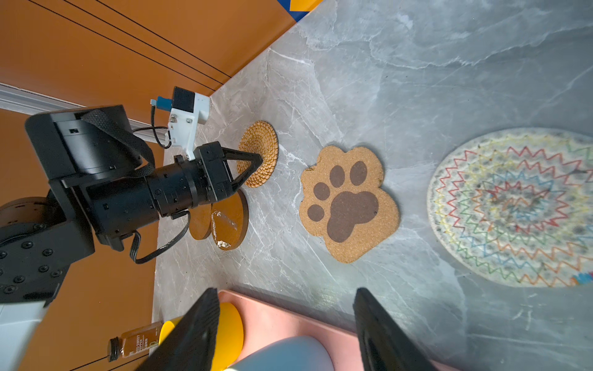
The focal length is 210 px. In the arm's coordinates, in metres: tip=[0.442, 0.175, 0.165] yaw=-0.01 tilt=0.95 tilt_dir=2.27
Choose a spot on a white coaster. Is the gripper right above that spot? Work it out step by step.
White coaster: at (513, 205)
Where the gripper would land: (390, 258)
Offset right in the picture ≈ 0.089 m
Offset up in the picture ≈ 0.041 m
Picture right, in the arm's axes = (cos(yaw), sin(yaw)) = (cos(-0.01), sin(-0.01)) = (1.000, -0.010)
Picture up, in the arm's axes = (-sin(yaw), cos(yaw)) = (0.010, 1.000)
Move = offset right × picture right + offset up × picture up = 0.089 × (1.000, -0.010) + 0.041 × (0.010, 1.000) = (0.089, 0.040) m
Goal = tip + move = (0.442, 0.175) + (0.089, 0.040) = (0.531, 0.215) m
Length of the move = √(0.089² + 0.040²) = 0.098 m
Lined up (within 0.02 m)? 0.098 ≥ 0.02, so no
